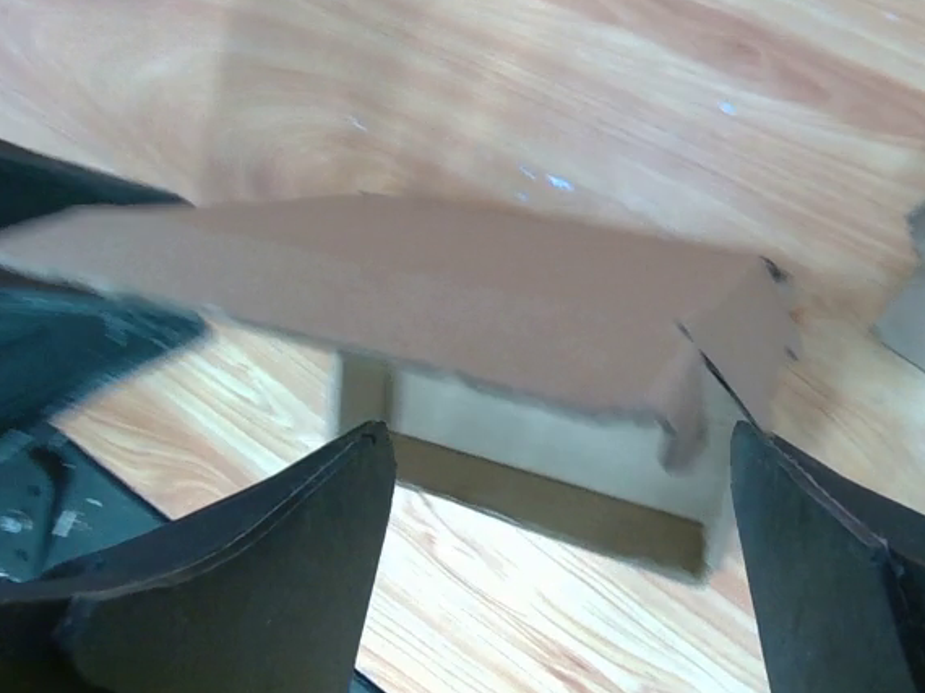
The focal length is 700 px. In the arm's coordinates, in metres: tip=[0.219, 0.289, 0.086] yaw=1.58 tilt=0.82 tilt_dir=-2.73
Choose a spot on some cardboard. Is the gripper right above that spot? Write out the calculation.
Cardboard: pixel (565, 349)
Spot straight below the gripper: (636, 384)
Gap right in the picture ≈ 0.021 m (measured in the arm's xy plane; from this camera angle, the point appears left of the landing spot)
Gap up in the picture ≈ 0.025 m
Picture right, in the arm's axes = (cos(yaw), sin(yaw)) = (cos(1.58), sin(1.58)) = (-0.009, 1.000)
Picture up, in the arm's axes = (-sin(yaw), cos(yaw)) = (-1.000, -0.009)
Move = gap right * picture right + gap up * picture up = 0.021 * (-0.009, 1.000) + 0.025 * (-1.000, -0.009) = (-0.025, 0.021) m
Target = tip + move = (0.219, 0.289) + (-0.025, 0.021) = (0.194, 0.310) m
Distance to move = sqrt((-0.025)^2 + 0.021^2) = 0.033 m
Lined up (within 0.02 m)? 0.033 >= 0.02, so no
